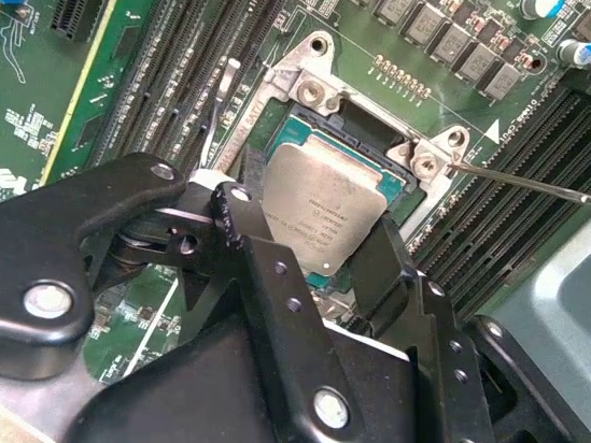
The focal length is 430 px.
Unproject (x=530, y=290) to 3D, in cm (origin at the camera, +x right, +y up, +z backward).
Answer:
(9.6, -2.8, -17.4)

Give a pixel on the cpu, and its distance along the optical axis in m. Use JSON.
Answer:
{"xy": [326, 210], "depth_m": 0.145}

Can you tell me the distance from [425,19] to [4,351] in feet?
0.430

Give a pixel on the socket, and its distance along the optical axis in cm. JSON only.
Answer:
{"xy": [312, 88], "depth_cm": 13.6}

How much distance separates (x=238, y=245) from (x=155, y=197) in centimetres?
2.2

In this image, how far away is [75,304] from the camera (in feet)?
0.196

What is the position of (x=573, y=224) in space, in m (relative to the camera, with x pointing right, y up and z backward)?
(0.108, -0.001, -0.166)

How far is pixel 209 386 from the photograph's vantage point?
6.2 centimetres

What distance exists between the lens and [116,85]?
13.5 cm

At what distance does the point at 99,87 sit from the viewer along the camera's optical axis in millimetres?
121

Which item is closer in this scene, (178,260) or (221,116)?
(178,260)

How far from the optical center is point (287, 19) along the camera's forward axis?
133 millimetres

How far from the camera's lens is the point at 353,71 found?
0.460 ft

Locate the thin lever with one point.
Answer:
[547,183]

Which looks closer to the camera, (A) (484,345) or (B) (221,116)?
(A) (484,345)

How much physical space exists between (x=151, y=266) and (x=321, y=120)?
0.090 meters

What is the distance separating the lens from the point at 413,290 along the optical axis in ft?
0.387

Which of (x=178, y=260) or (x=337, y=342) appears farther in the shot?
(x=178, y=260)

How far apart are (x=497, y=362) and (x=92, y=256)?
95 millimetres

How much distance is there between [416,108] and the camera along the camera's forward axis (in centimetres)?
14.6
